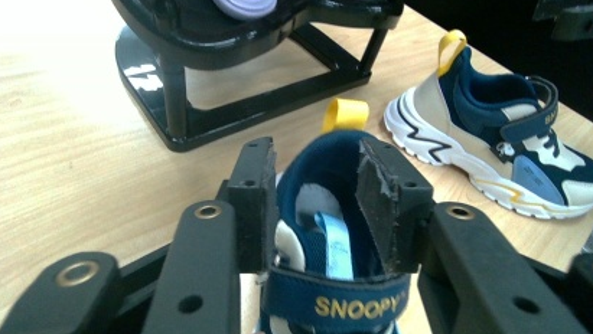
range delta pixel (78, 104) minus pixel (162, 17):
9.5 cm.
pixel (90, 248) ↔ pixel (75, 22) distance:
29.1 cm.
camera range to pixel (90, 248):
20.8 cm.
extra depth of pixel (472, 89) over pixel (137, 298):
23.1 cm.
pixel (75, 22) camera distance:
35.7 cm.
camera range to pixel (447, 88):
28.8 cm.
